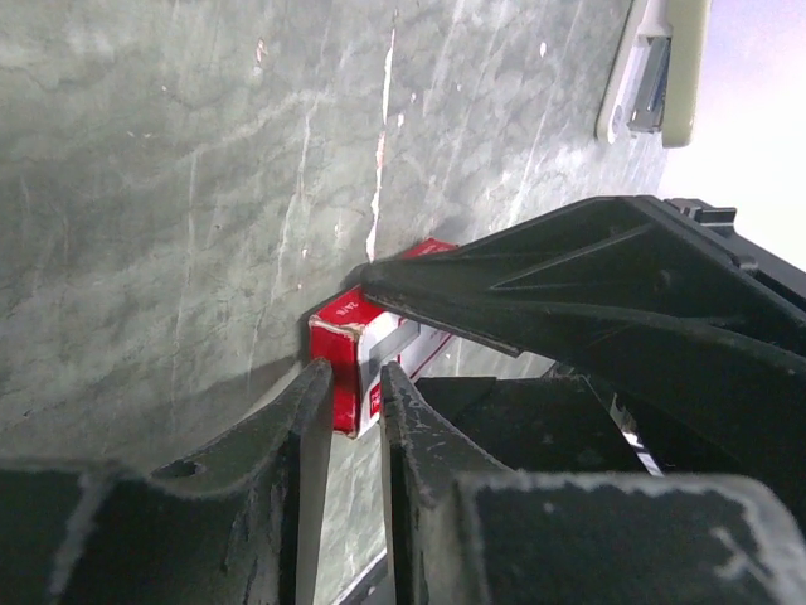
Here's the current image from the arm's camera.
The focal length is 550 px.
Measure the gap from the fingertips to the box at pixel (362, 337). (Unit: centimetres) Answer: Around 1.0 centimetres
